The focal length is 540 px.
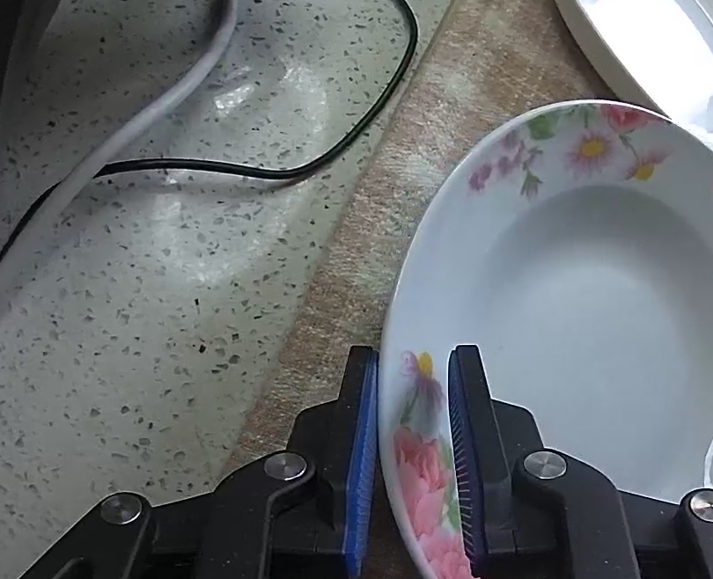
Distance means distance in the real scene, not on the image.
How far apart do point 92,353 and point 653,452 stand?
0.19m

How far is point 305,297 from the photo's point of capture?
15.2 cm

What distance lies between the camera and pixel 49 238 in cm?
16.5

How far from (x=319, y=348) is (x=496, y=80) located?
12.0 cm

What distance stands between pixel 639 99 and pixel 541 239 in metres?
0.07

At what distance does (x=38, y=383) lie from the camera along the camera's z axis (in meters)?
0.16

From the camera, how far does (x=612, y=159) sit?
0.517 ft

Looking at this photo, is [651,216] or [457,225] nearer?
[457,225]

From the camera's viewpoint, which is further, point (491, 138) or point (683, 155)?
point (683, 155)

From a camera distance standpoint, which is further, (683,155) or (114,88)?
(114,88)

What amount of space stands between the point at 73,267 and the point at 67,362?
31 mm

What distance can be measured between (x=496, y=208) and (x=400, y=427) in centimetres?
6.5

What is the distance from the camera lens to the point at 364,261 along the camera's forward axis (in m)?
0.16

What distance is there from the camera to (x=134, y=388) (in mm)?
164

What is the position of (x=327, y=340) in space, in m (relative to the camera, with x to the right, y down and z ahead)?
(-0.008, 0.014, 0.149)

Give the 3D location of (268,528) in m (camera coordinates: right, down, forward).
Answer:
(-0.013, 0.034, 0.072)

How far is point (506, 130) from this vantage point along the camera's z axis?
0.14 metres

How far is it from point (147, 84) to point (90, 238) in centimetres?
6.2

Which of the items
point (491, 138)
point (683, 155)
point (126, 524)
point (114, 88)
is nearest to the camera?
point (126, 524)

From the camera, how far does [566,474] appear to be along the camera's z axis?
76mm

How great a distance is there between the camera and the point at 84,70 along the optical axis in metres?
0.18

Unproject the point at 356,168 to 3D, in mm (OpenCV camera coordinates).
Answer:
(0, -45, 199)

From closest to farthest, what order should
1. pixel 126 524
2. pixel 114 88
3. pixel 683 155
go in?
pixel 126 524 → pixel 683 155 → pixel 114 88
